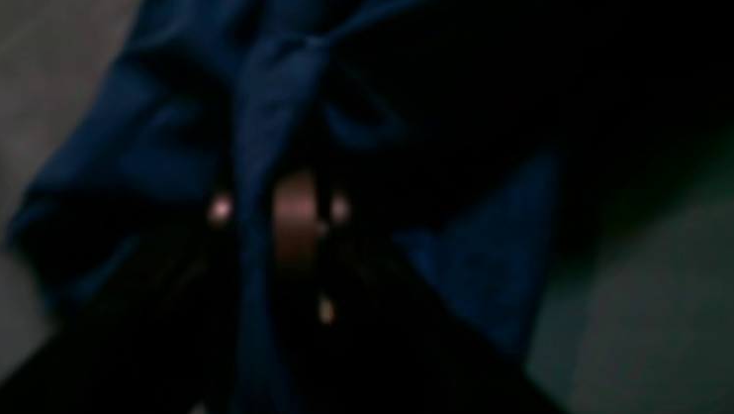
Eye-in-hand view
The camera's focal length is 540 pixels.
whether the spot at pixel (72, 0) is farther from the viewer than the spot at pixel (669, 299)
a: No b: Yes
b
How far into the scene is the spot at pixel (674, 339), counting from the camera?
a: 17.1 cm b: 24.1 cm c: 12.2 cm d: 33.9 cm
c
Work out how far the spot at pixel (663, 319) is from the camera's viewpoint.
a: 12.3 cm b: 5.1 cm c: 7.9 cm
a
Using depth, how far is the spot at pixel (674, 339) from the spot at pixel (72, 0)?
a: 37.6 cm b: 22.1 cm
b
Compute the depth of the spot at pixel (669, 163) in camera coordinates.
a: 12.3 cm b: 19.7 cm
a
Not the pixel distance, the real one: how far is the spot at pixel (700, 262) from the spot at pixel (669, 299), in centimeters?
0.9 cm.
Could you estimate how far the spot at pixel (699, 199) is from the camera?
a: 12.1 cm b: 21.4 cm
a
